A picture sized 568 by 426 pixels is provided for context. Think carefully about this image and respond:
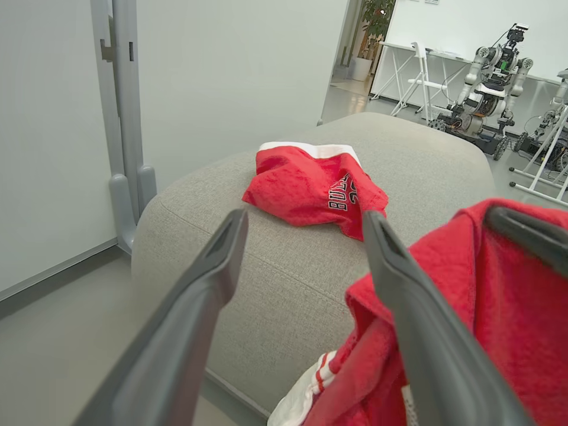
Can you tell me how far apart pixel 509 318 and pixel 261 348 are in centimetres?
28.3

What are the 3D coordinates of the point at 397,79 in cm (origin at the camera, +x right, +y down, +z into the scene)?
(147.9, -173.2, 360.9)

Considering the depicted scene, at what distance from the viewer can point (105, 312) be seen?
0.608 m

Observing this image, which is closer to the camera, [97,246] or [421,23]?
[97,246]

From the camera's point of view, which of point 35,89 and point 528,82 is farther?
point 528,82

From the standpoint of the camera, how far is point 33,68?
0.431 metres

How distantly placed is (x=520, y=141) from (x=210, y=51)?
10.562 ft

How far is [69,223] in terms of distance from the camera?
23.01 inches

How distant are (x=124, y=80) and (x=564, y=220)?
0.674m

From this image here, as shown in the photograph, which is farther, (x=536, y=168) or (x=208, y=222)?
(x=536, y=168)

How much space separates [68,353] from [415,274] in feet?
2.165

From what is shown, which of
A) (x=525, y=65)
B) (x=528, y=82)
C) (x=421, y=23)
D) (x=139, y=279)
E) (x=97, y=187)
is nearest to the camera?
(x=139, y=279)

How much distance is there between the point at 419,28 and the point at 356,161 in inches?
154.08

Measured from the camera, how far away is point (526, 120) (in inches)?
114.31

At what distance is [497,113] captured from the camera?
2260mm

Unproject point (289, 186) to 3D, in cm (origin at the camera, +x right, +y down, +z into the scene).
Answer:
(0.7, -3.4, 35.4)

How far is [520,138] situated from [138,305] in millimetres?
3484

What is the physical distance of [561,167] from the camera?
2.226m

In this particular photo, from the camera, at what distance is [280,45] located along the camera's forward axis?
920 millimetres

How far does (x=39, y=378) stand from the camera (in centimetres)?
48.4

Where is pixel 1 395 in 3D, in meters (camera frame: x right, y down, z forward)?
(-0.446, 0.289, 0.451)

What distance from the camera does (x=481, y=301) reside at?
11.6 cm

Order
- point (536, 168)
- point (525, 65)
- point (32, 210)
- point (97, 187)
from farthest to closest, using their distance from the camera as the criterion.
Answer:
point (536, 168)
point (525, 65)
point (97, 187)
point (32, 210)
